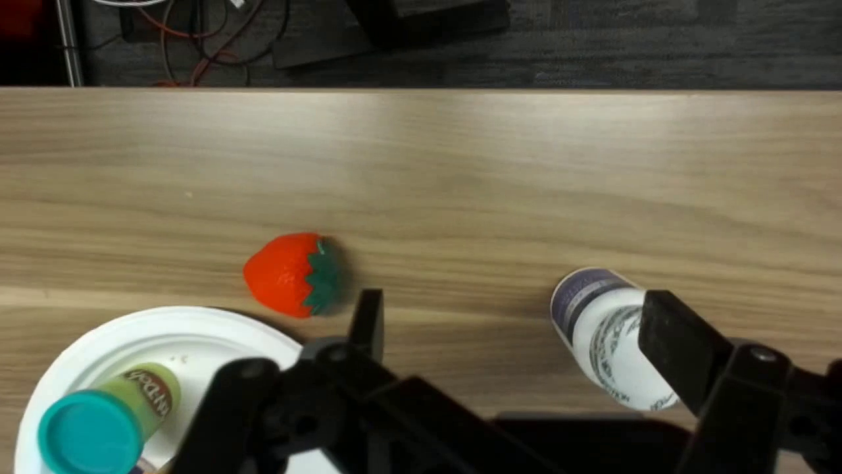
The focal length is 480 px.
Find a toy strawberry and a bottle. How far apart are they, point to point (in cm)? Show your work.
Toy strawberry: pixel (283, 275), depth ≈ 24.0 cm
Bottle: pixel (607, 337), depth ≈ 19.1 cm
Offset across the image ≈ 14.4 cm
Depth offset = 24.0 - 19.1 = 4.9 cm
Straight-line distance = √(offset across the image² + depth offset²) = √(14.4² + 4.9²) = 15.2 cm
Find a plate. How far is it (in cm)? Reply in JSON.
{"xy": [197, 322], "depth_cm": 27.0}
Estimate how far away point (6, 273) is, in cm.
29.4
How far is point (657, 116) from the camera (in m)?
0.26
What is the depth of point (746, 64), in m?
1.26
